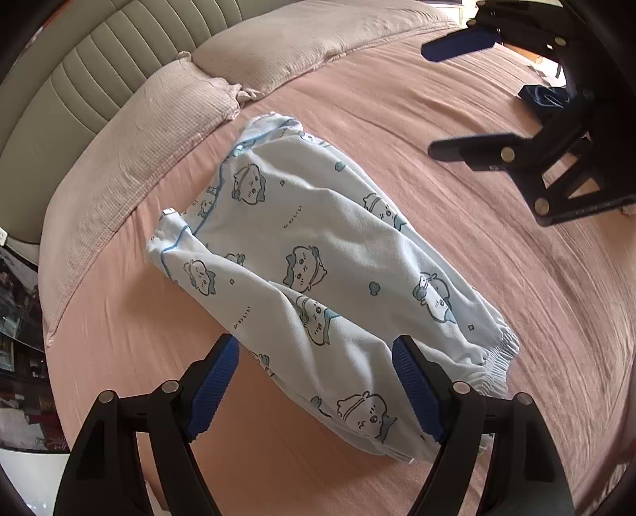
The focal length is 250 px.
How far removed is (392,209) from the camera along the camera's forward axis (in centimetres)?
20.6

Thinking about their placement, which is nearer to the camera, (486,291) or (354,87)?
(486,291)

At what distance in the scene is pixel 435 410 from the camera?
68 millimetres

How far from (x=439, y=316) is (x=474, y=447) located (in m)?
0.129

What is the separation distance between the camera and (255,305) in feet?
0.627

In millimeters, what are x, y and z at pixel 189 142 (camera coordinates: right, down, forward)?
(-206, -209, 327)

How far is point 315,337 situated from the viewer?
0.173 m

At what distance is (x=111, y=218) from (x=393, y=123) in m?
0.463

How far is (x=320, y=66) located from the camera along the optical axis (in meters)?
0.361

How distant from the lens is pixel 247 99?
1.103 feet

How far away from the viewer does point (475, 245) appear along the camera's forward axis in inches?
7.94

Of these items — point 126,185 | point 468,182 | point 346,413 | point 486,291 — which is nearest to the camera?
point 346,413

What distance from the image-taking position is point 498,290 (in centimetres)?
18.3

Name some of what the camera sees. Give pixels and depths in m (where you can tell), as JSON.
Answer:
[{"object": "pink bed sheet", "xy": [457, 131], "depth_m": 0.247}, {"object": "light blue cartoon-print pajama pants", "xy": [310, 258]}]

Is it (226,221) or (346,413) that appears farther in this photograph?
(226,221)

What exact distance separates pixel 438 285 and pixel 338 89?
347 millimetres

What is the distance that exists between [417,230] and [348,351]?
5.16 inches

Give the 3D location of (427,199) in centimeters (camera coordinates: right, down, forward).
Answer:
(11.4, -7.1, 22.5)
